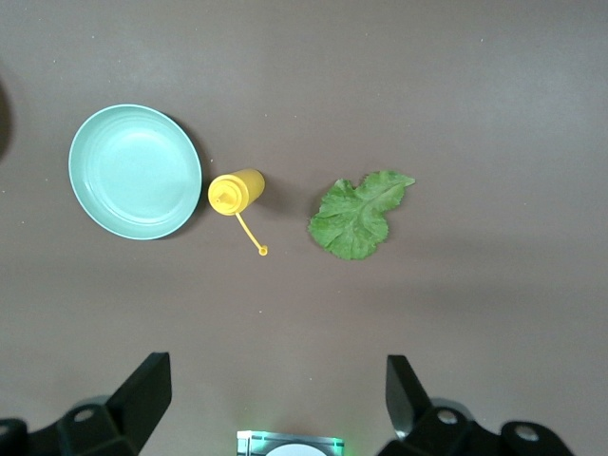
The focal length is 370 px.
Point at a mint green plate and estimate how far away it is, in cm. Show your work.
Position in the image: (136, 176)
Edge pixels: (85, 121), (184, 221)
Size in the image = sqrt((184 - 85)**2 + (221 - 121)**2) = 141 px
Real size ~ 19.8 cm
Distance from the camera = focal length * real size / size in the image = 370 * 19.8 / 141 = 52.0 cm
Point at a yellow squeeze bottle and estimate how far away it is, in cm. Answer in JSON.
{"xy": [235, 190], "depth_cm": 41.1}
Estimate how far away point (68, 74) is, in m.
0.53
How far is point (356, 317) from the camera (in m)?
0.61
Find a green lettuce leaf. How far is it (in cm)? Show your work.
Position in the image: (349, 227)
Edge pixels: (335, 255), (377, 172)
Size in the image = sqrt((377 - 335)**2 + (255 - 172)**2) = 93 px
Real size ~ 14.2 cm
Distance from the camera = focal length * real size / size in the image = 370 * 14.2 / 93 = 56.5 cm
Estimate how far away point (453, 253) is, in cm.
57.5
